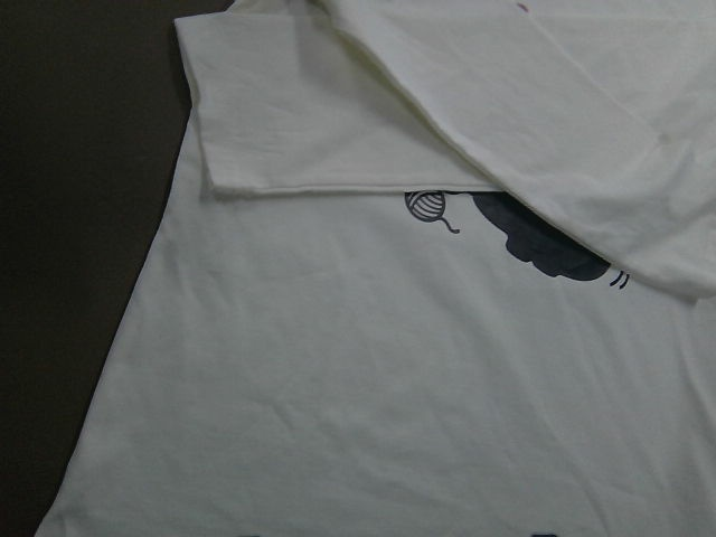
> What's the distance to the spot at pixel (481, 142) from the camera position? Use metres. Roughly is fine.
About 0.38 metres.
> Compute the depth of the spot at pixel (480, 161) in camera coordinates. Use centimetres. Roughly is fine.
It's 37 centimetres away.
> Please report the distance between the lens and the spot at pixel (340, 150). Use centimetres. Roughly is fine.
34 centimetres, roughly.
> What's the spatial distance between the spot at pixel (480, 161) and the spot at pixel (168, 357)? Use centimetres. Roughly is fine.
It comes to 24 centimetres.
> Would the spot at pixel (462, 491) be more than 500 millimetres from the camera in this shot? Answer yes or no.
no
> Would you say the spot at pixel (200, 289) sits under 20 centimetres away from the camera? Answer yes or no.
no
